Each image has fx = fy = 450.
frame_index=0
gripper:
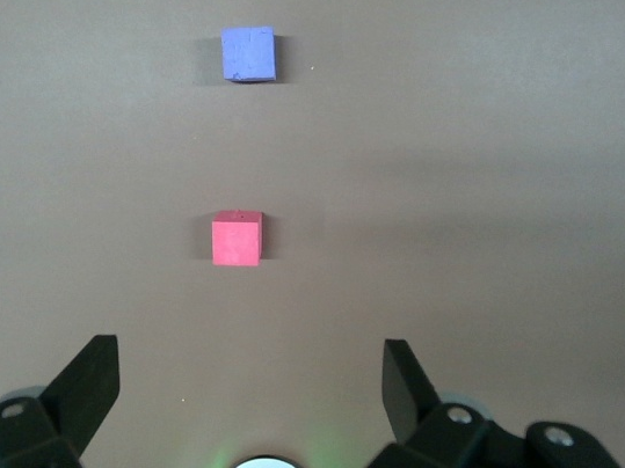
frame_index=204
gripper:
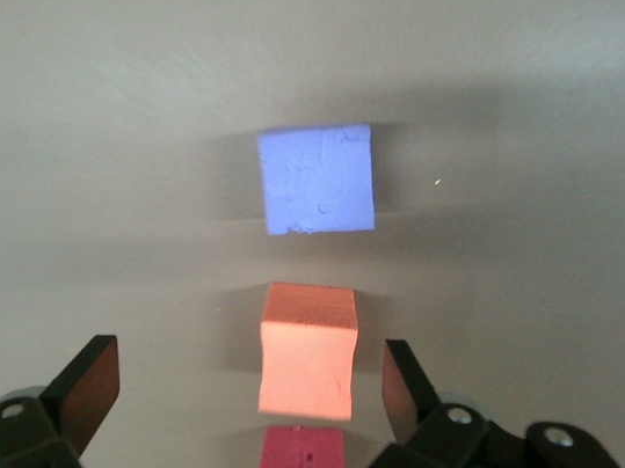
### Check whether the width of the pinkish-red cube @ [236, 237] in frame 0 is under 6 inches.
Yes.

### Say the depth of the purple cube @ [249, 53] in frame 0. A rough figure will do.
Close to 21 inches.

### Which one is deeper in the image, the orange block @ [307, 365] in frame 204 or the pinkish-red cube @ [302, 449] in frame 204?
Looks like the pinkish-red cube.

